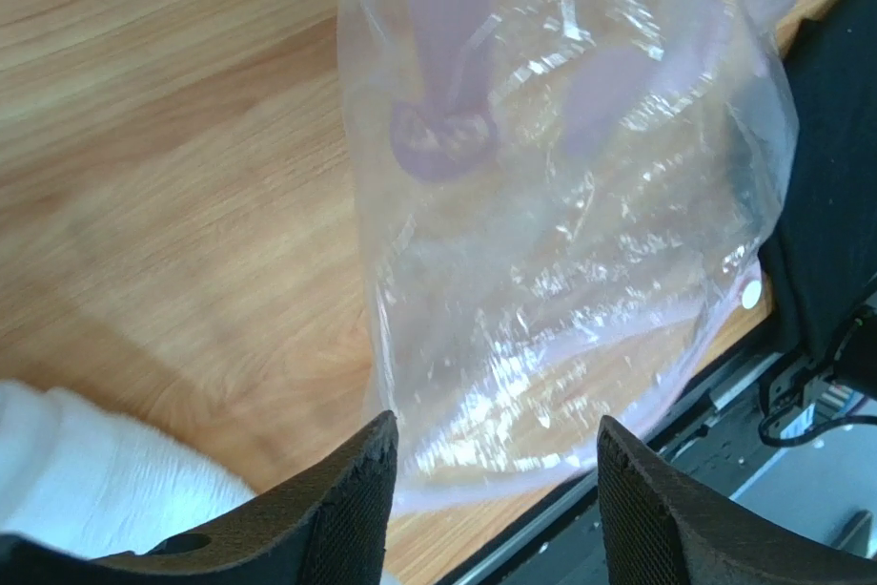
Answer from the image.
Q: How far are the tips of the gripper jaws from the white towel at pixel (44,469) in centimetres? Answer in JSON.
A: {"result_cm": 11.0}
